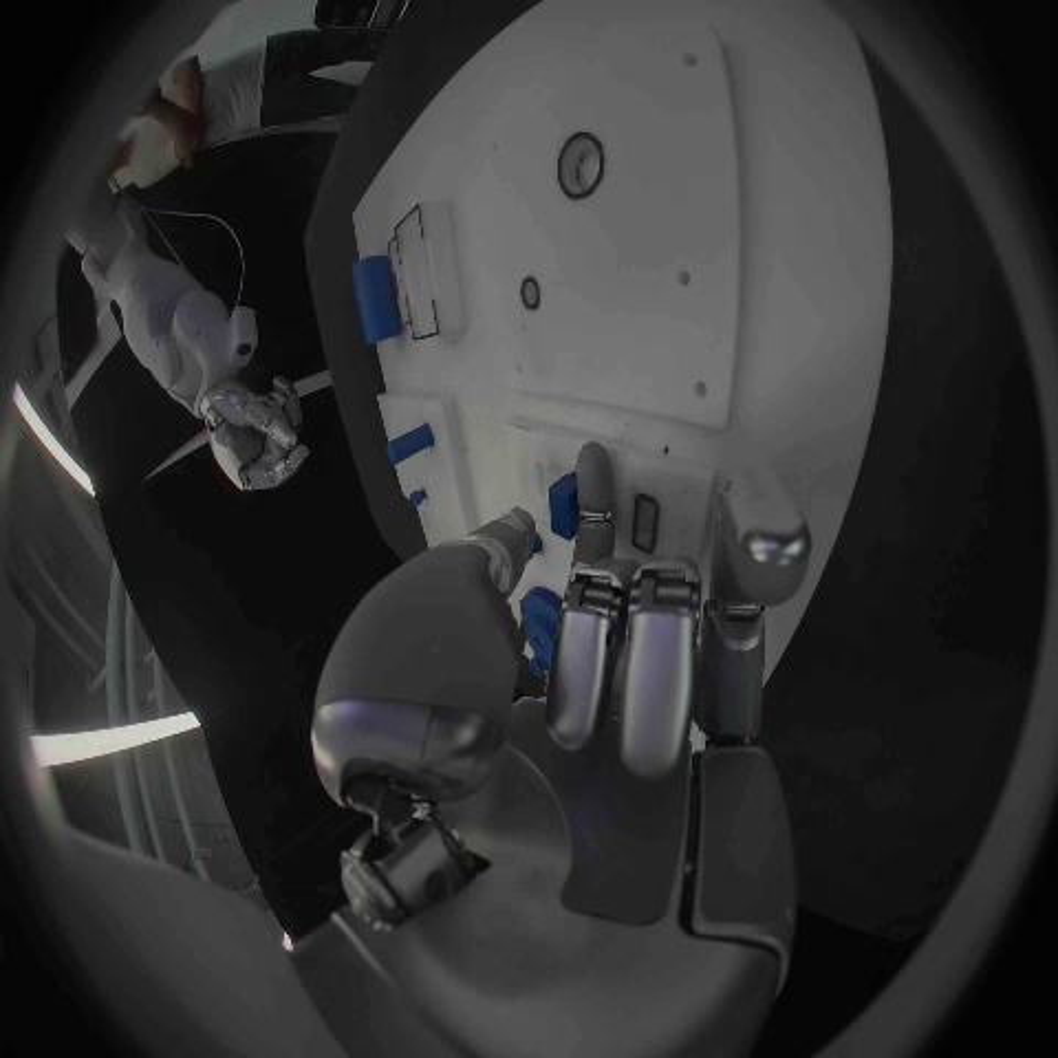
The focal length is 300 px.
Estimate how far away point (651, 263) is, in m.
0.08
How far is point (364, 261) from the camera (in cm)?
18.2
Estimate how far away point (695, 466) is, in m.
0.10
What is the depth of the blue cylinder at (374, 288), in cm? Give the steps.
Actual size ≈ 5.9 cm
Endpoints: (368, 256), (384, 339)
Size in pixels = sqrt((384 - 368)^2 + (339 - 256)^2) = 85 px
Depth = focal length * actual size / size in pixels = 300 * 5.9 / 85 = 20.8 cm
